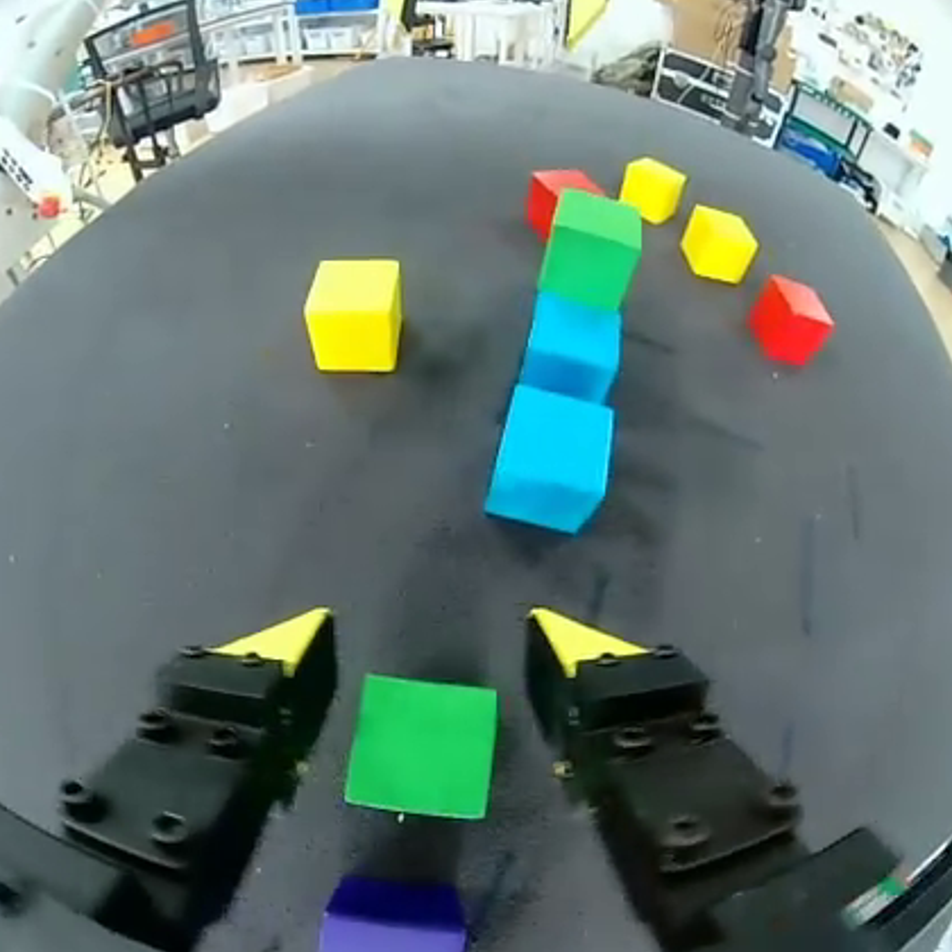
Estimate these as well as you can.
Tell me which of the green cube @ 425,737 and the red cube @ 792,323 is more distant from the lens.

red cube

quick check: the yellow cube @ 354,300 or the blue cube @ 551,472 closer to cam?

blue cube

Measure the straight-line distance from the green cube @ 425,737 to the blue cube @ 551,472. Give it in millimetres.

73

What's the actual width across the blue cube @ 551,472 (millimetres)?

31

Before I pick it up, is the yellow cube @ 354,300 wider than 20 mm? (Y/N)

Y

